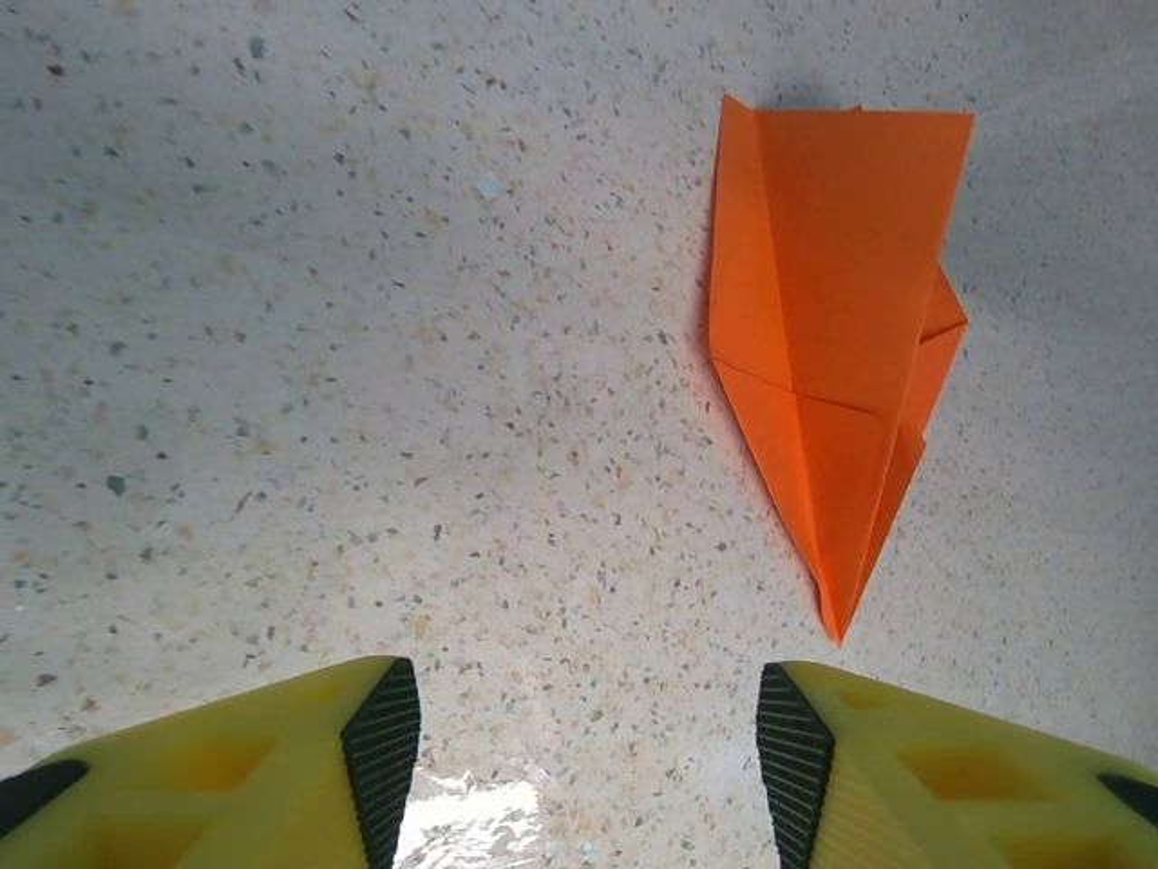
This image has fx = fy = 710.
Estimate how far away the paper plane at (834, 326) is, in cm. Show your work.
Real size ≈ 17.7 cm
Endpoints: (819, 602), (847, 109)
Apparent size = √((847 - 819)² + (602 - 109)²) = 494 px
Distance from the camera = focal length × real size / apparent size = 710 × 17.7 / 494 = 25.4 cm
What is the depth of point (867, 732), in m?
0.069
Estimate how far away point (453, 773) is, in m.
0.186
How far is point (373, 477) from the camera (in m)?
0.177
